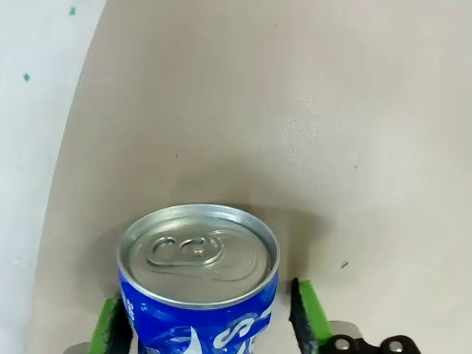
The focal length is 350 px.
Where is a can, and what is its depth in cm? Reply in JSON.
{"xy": [199, 264], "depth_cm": 10.6}
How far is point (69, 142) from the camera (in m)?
0.122
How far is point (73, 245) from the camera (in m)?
0.142
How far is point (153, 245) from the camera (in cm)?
11.2
